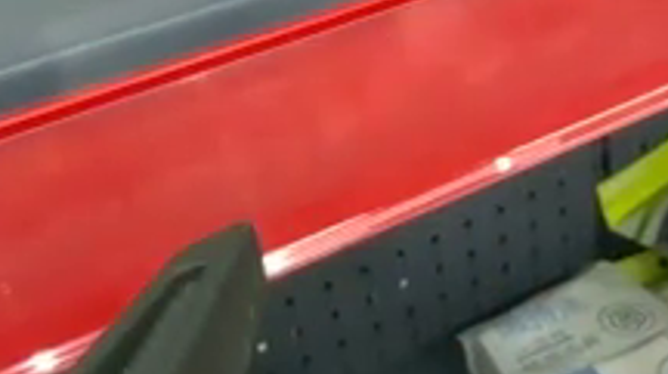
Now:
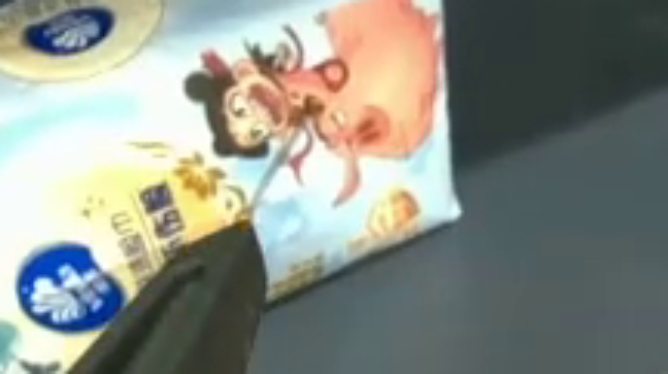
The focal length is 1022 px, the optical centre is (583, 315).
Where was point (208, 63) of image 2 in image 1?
out of view
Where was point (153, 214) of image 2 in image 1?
out of view
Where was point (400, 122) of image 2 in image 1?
out of view
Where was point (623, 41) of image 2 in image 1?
out of view
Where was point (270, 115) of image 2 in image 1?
out of view
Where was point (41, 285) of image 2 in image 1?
out of view
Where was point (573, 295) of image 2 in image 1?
out of view
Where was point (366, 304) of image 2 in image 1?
out of view
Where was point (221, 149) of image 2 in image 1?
out of view
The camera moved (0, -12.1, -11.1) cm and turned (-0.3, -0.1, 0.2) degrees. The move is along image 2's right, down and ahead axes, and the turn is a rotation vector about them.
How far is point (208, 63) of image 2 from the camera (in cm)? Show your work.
Same point in image 1: out of view, so can't triangulate
Depth: about 29.4 cm
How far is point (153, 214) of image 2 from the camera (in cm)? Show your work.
Same point in image 1: out of view, so can't triangulate
Depth: about 30.5 cm
